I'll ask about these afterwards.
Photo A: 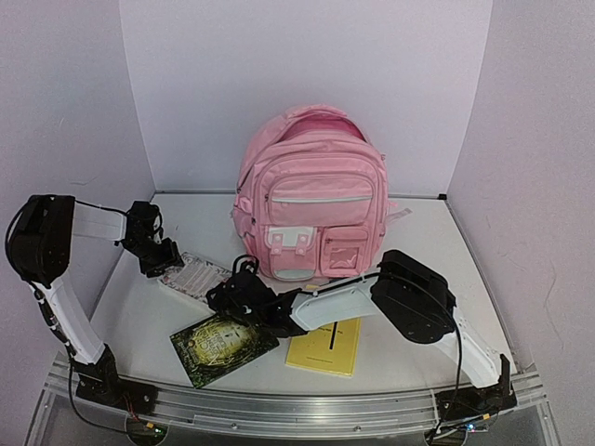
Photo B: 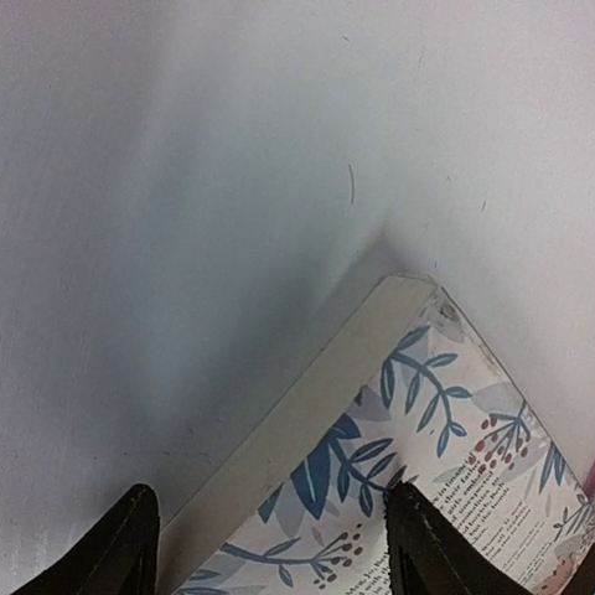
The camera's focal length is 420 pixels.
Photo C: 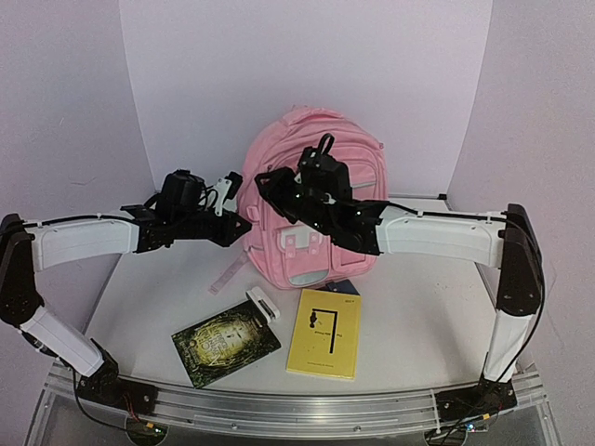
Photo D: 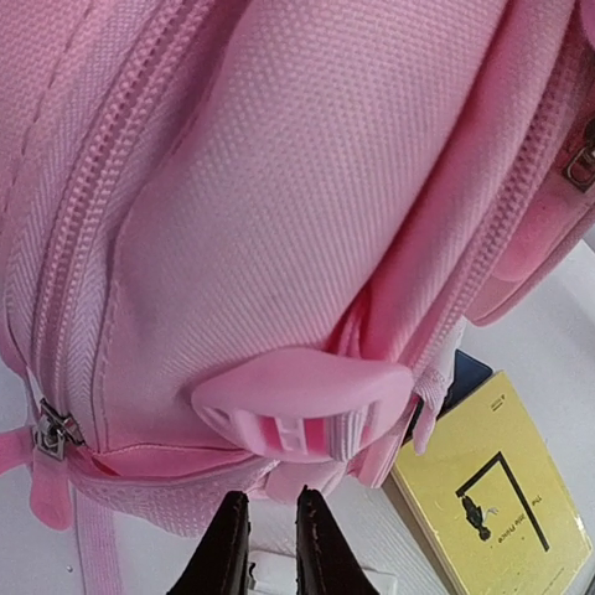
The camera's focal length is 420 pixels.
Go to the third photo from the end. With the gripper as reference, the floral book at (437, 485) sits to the right.
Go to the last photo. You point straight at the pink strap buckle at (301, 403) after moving 0.4 cm to the right and 3.5 cm up.
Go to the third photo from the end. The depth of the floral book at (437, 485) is 9.8 cm.
